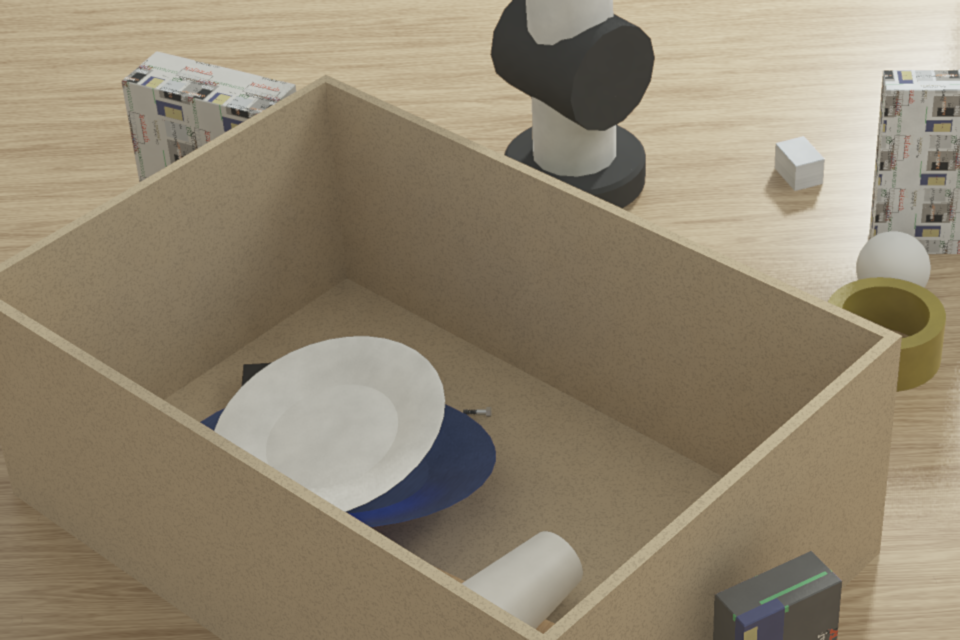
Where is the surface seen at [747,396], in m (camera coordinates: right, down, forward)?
(0.213, 0.061, 1.635)

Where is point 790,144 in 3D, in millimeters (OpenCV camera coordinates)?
(310, -175, 2046)

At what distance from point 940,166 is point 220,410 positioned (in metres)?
0.692

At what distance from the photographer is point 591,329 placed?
1730 millimetres

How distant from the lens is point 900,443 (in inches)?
68.23

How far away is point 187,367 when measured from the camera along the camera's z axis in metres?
1.827

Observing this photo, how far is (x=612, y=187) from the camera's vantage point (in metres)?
1.997

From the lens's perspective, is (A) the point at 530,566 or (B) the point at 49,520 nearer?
(A) the point at 530,566

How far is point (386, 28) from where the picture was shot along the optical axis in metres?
2.327

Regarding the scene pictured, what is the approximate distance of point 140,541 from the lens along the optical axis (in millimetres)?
1605

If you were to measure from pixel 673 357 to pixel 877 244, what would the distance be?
0.939 feet

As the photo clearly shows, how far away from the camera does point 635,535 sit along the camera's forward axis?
1656mm

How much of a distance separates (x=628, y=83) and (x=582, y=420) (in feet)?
1.203

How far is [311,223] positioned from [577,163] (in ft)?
0.936

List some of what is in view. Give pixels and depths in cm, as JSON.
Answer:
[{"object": "block", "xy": [799, 163], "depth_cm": 201.9}]

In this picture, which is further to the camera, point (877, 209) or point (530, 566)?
point (877, 209)

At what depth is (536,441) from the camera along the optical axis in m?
1.753
